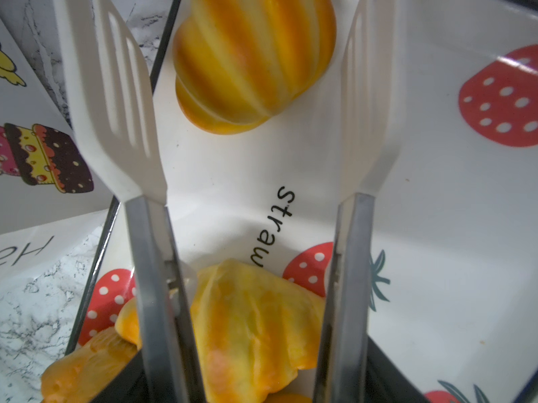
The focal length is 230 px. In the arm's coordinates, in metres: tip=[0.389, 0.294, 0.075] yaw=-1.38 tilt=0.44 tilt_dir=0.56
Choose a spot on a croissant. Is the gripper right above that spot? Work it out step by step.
Croissant: at (249, 331)
Spot straight below the gripper: (283, 287)
Gap right in the picture ≈ -0.016 m
Gap up in the picture ≈ -0.013 m
Picture right, in the arm's axes = (cos(yaw), sin(yaw)) = (cos(-1.38), sin(-1.38)) = (0.190, -0.982)
Picture up, in the arm's axes = (-sin(yaw), cos(yaw)) = (0.982, 0.190)
Move = gap right × picture right + gap up × picture up = -0.016 × (0.190, -0.982) + (-0.013) × (0.982, 0.190) = (-0.016, 0.013) m
Target = tip + move = (0.389, 0.294) + (-0.016, 0.013) = (0.373, 0.307) m
Distance to move = √((-0.016)² + 0.013²) = 0.021 m
Lined up (within 0.02 m)? 0.021 ≥ 0.02, so no
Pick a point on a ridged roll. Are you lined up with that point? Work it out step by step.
Ridged roll: at (253, 63)
Spot straight below the gripper: (283, 287)
Gap right in the picture ≈ -0.012 m
Gap up in the picture ≈ 0.104 m
Picture right, in the arm's axes = (cos(yaw), sin(yaw)) = (cos(-1.38), sin(-1.38)) = (0.190, -0.982)
Picture up, in the arm's axes = (-sin(yaw), cos(yaw)) = (0.982, 0.190)
Move = gap right × picture right + gap up × picture up = -0.012 × (0.190, -0.982) + 0.104 × (0.982, 0.190) = (0.100, 0.032) m
Target = tip + move = (0.389, 0.294) + (0.100, 0.032) = (0.489, 0.326) m
Distance to move = √(0.100² + 0.032²) = 0.105 m
Lined up (within 0.02 m)? 0.105 ≥ 0.02, so no
